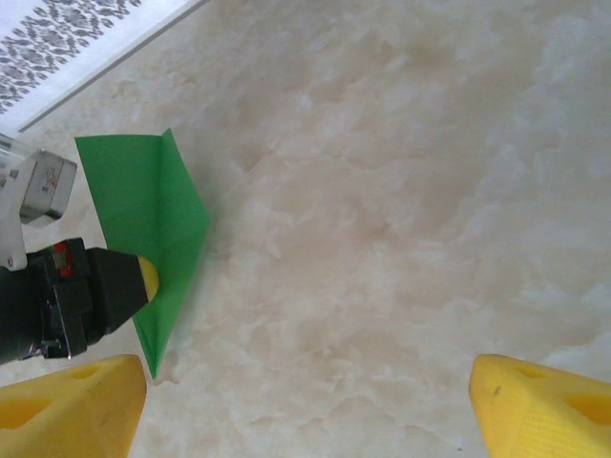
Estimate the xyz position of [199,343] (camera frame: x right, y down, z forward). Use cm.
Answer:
(-8.7, 8.9, 30.4)

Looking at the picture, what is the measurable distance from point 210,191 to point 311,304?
6.24 inches

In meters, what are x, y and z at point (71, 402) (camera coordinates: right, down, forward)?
(-0.043, 0.031, 0.067)

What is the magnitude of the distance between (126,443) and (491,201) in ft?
0.68

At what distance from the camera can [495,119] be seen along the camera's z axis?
226 mm

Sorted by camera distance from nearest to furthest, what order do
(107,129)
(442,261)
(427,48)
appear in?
(442,261), (427,48), (107,129)

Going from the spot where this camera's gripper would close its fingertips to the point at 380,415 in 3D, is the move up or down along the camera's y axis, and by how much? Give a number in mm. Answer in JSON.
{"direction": "down", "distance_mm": 69}

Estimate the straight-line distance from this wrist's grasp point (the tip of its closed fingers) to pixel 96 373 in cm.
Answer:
4.8

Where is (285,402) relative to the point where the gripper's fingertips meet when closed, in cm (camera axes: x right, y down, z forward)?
(-1.4, 7.6, 15.4)

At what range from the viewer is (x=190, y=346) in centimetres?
30.8

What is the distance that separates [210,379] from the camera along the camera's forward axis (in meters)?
0.29

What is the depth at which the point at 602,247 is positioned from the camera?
180 mm

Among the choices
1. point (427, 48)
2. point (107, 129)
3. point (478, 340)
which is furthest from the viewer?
point (107, 129)

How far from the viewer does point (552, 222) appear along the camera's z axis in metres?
0.19

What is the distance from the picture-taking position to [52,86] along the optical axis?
61.2 centimetres

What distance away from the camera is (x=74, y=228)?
47.8 cm

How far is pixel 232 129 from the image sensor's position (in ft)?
1.18

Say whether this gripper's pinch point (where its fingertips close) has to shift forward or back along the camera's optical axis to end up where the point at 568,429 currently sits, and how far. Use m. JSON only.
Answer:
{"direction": "back", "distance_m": 0.032}

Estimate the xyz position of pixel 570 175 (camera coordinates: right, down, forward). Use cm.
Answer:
(14.0, -3.1, 19.6)

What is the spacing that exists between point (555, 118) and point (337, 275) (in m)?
0.16

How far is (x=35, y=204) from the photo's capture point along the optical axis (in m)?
0.23

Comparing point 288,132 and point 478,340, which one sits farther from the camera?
point 288,132

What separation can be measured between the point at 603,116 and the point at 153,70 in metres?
0.48

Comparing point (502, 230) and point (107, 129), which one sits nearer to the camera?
point (502, 230)

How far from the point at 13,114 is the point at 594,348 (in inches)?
34.61

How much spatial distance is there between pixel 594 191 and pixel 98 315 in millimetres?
302
